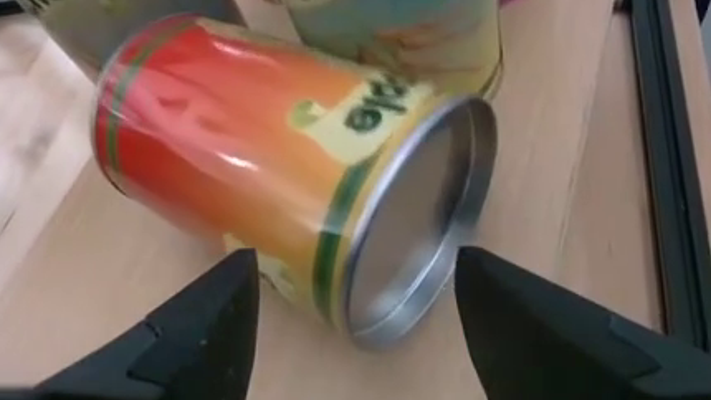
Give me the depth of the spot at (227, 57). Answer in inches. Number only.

5.7

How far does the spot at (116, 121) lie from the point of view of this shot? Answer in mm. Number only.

148

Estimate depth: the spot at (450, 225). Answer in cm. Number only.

16.5

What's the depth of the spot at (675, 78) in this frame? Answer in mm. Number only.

335

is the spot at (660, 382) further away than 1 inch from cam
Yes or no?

yes

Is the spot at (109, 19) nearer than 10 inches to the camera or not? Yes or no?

yes

